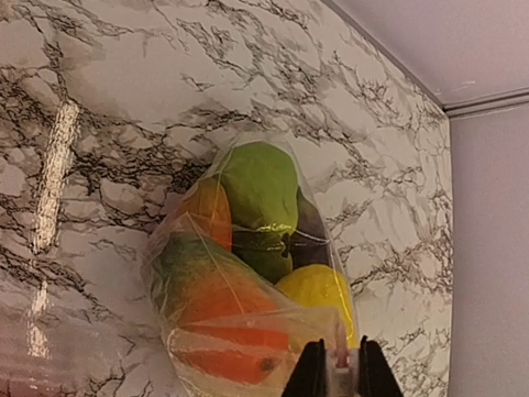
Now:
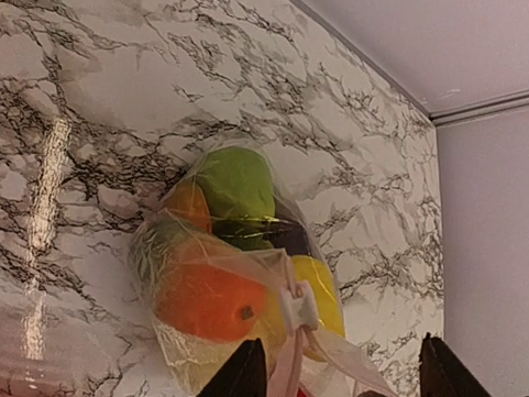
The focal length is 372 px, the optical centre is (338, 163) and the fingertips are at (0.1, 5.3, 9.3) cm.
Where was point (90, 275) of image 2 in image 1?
[92, 273]
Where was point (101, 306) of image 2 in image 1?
[104, 305]
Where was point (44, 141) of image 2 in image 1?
[44, 133]
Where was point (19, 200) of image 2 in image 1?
[17, 196]
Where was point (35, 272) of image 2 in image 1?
[35, 270]
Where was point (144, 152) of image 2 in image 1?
[150, 144]
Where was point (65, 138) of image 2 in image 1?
[66, 129]
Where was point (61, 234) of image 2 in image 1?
[61, 231]
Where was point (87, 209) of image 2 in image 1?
[89, 204]
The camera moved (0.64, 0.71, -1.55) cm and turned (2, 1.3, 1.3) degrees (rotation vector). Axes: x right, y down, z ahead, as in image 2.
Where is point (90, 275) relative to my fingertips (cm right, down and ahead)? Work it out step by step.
Match in image 1: (92, 273)
Lens distortion: large, but it mostly cancels out here
Corrected for the turn = (92, 273) rotated by (-2, -1.3, -1.3) degrees = (80, 295)
Parallax in y = 295 - 275 = 20 px
Pixels from centre = 295 - 163 = 132 px
Depth = (focal length · move down - pixels from centre · move ahead) / parallax = (372 · 0.71 - 132 · (-1.55)) / 20 = (264.12 - (-204.6)) / 20 = 468.72 / 20 = 23.4 cm
Right of the camera ≈ -19.1 cm
Down from the camera ≈ 8.6 cm
Offset = (right, down, depth) - fingertips = (-19.1, 8.6, 23.4) - (0.1, 5.3, 9.3) = (-19.2, 3.3, 14.1) cm
Would the fingertips close on that exact spot? no
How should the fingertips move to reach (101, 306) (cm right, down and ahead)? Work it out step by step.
Match in image 1: (104, 305)
Lens distortion: large, but it mostly cancels out here
Corrected for the turn = (104, 305) rotated by (-2, -1.3, -1.3) degrees = (92, 328)
Parallax in y = 328 - 306 = 22 px
Pixels from centre = 328 - 163 = 165 px
Depth = (focal length · move down - pixels from centre · move ahead) / parallax = (372 · 0.71 - 165 · (-1.55)) / 22 = (264.12 - (-255.75)) / 22 = 519.87 / 22 = 23.6 cm
Right of the camera ≈ -18.6 cm
Down from the camera ≈ 11.2 cm
Offset = (right, down, depth) - fingertips = (-18.6, 11.2, 23.6) - (0.1, 5.3, 9.3) = (-18.7, 5.9, 14.3) cm
Would the fingertips close on that exact spot? no
